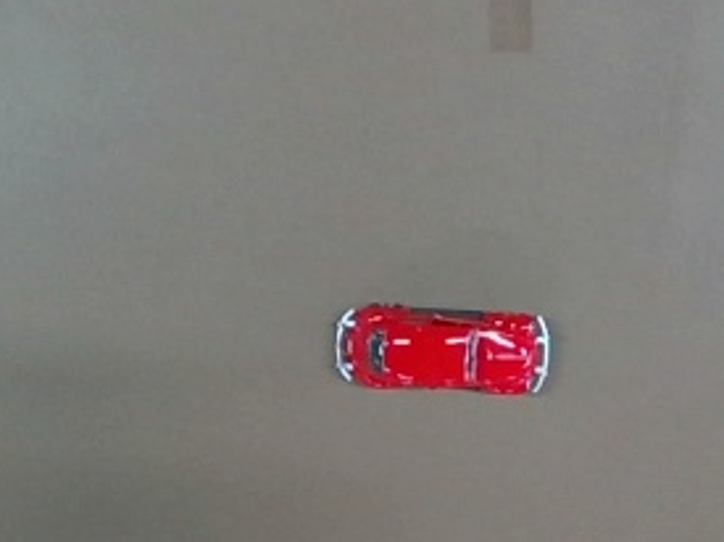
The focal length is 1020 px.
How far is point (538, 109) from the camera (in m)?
0.563
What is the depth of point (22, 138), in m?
0.562
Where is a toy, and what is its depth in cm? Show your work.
Pixel: (446, 345)
Edges: (334, 343), (550, 356)
Apparent size = sqrt((550 - 334)**2 + (356 - 343)**2) = 216 px
Real size ~ 12.1 cm
Depth = focal length * real size / apparent size = 1020 * 12.1 / 216 = 57.1 cm
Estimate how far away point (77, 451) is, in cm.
58.4
